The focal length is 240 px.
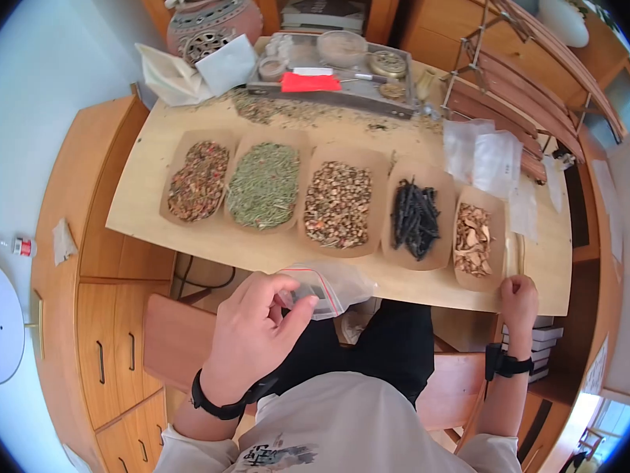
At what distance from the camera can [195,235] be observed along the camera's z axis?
35.6 cm

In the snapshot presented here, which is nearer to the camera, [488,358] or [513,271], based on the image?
[488,358]

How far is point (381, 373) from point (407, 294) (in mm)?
223

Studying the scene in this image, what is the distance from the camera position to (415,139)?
397 mm

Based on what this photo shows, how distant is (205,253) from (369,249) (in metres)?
0.251

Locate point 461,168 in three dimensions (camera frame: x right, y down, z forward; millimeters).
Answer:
(268, -123, 371)

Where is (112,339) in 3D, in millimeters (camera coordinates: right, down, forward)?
(-727, 375, 589)

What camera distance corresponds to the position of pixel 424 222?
358 millimetres

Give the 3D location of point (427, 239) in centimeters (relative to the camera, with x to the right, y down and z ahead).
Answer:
(17.7, 0.5, 35.3)

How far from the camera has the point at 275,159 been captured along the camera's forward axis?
14.66 inches

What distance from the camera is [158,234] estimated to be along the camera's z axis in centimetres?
36.2

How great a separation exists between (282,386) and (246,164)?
1.353 ft

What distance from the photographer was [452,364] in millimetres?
578

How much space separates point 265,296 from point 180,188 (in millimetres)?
265

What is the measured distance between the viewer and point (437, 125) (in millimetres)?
403

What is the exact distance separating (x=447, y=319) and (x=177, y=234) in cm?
132.2

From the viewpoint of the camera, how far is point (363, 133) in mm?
397

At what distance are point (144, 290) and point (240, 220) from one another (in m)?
0.804

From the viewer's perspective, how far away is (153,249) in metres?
0.844
